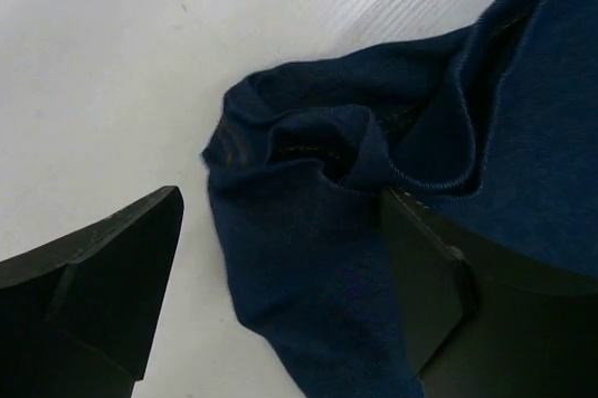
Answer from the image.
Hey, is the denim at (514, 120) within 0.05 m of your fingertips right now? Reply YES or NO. NO
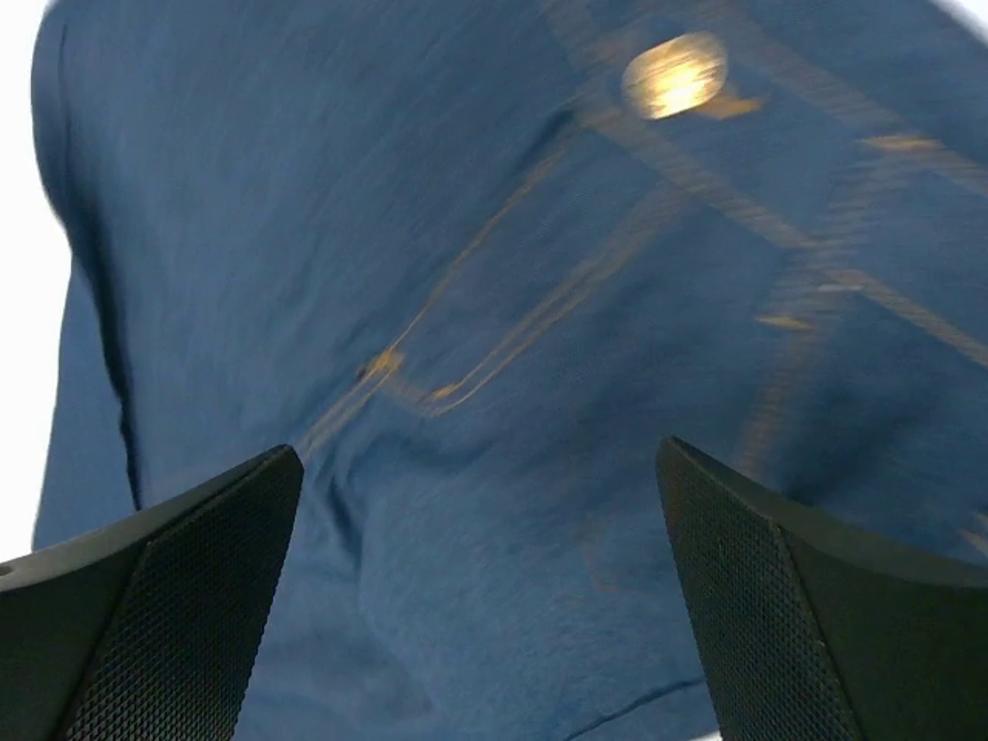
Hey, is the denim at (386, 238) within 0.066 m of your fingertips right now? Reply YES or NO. NO
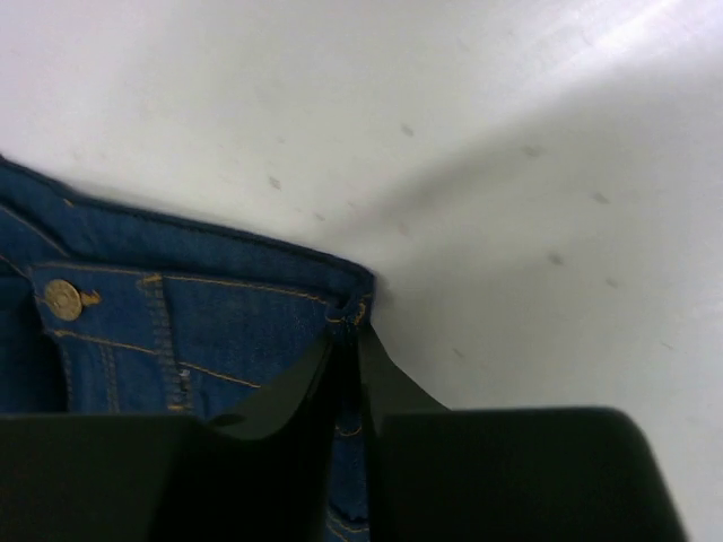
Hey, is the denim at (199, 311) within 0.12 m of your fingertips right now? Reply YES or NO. YES
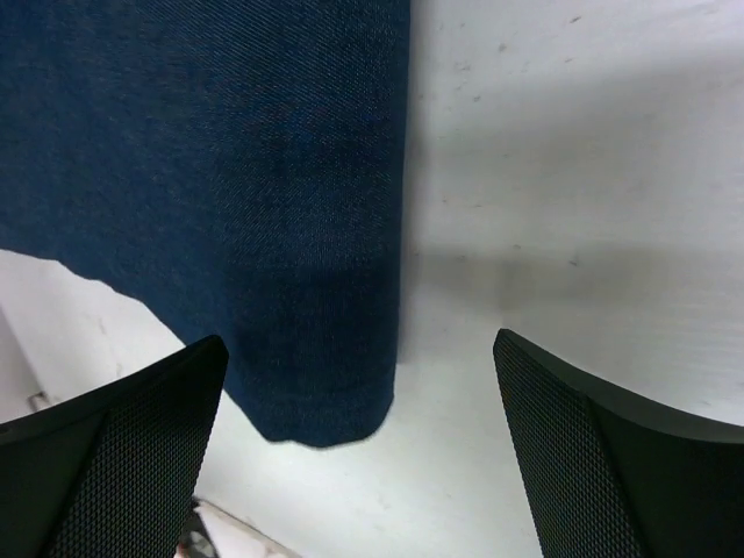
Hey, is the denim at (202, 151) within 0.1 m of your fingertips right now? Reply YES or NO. YES
